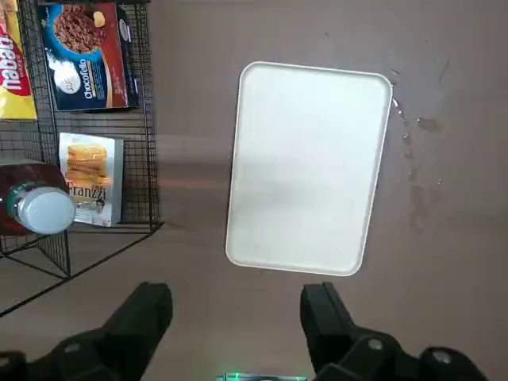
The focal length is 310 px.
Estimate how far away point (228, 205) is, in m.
0.586
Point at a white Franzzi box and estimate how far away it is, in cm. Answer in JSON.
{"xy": [89, 179], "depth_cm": 53.2}
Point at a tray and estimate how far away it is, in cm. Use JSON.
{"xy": [305, 167], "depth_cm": 56.7}
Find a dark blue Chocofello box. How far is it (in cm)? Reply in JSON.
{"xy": [86, 56], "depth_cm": 47.7}
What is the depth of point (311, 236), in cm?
59.4
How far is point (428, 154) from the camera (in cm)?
55.6
